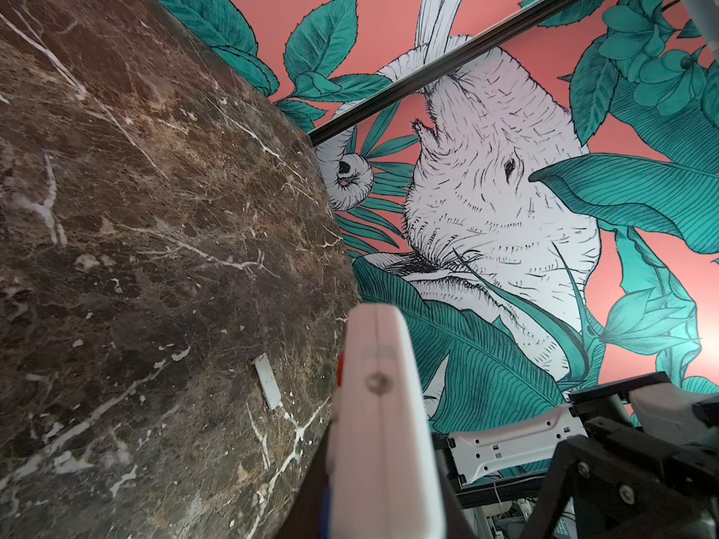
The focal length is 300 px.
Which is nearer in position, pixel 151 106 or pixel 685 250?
pixel 151 106

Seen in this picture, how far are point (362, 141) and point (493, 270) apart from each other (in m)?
0.51

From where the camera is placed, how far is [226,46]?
1.881 ft

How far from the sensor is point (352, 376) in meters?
0.07

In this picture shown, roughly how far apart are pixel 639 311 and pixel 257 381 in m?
0.83

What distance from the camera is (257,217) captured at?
48.4cm

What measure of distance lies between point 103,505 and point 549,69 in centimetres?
104.4

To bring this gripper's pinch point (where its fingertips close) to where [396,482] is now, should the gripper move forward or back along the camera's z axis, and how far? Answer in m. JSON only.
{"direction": "back", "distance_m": 0.039}

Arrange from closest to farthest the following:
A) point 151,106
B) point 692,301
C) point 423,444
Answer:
point 423,444 < point 151,106 < point 692,301

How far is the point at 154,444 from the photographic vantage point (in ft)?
0.81

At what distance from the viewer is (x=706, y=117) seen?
624 mm

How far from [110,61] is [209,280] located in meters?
0.24

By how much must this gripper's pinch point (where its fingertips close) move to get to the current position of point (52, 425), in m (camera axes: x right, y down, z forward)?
(-0.193, 0.042, 0.103)

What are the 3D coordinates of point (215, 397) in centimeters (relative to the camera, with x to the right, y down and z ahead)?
(-14.1, 11.8, 31.0)

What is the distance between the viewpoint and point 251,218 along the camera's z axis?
18.43 inches

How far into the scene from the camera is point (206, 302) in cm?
33.8

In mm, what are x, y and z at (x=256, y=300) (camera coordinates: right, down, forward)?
(-137, 39, 415)

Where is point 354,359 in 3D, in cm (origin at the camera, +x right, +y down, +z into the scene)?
(-0.1, 1.9, 7.1)

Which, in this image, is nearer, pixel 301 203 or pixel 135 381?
pixel 135 381

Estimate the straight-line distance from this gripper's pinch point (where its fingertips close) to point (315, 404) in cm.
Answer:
39.6

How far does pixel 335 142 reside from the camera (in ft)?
3.04

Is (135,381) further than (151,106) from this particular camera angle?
No

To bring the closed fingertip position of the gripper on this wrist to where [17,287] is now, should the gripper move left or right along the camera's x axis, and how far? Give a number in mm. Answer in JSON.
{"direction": "left", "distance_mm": 222}

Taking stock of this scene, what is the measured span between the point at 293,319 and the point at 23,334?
0.993ft

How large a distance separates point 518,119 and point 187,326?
2.785ft

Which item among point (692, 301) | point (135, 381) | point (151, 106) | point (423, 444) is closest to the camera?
point (423, 444)

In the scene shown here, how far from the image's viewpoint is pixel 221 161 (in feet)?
1.47
